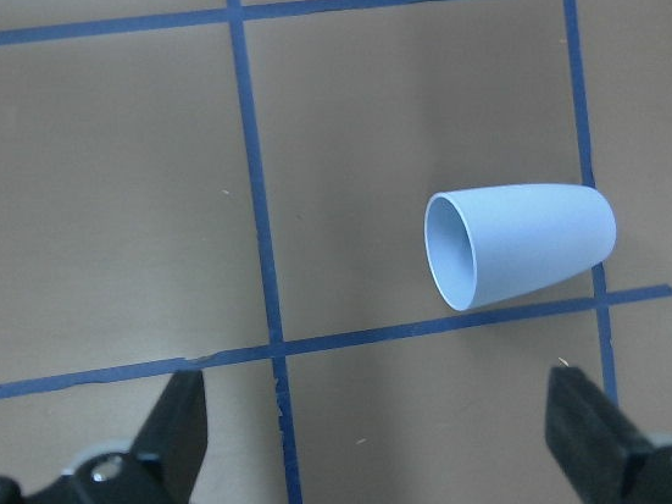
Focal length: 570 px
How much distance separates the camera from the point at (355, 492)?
16.1 inches.
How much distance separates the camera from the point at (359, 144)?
16.0 inches.
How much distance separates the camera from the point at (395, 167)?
16.1 inches.
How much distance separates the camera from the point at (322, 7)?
15.9 inches.
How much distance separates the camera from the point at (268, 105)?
15.8 inches.
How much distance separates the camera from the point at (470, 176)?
16.3 inches.
